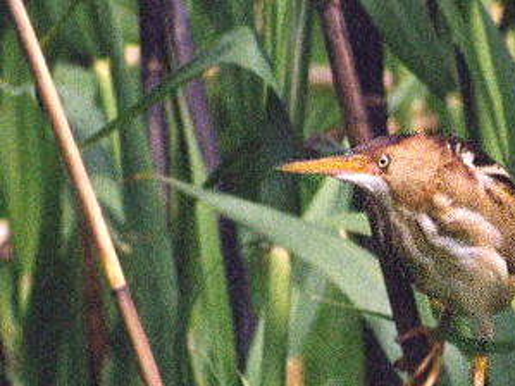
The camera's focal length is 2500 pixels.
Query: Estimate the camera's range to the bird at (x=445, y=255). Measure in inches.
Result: 49.6 inches
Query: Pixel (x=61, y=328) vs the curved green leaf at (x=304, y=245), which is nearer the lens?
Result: The curved green leaf at (x=304, y=245)
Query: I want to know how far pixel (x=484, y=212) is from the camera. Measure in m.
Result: 1.282 meters
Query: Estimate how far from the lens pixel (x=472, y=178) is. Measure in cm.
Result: 127.3 centimeters
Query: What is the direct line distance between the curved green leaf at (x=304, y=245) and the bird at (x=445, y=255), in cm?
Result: 7.3 centimeters
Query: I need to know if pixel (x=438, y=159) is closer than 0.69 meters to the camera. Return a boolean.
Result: False
